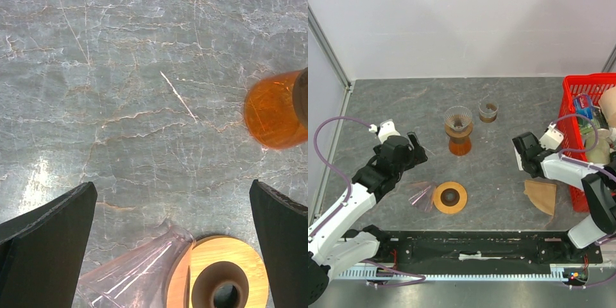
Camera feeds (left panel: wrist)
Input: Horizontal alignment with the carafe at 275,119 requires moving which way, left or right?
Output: right
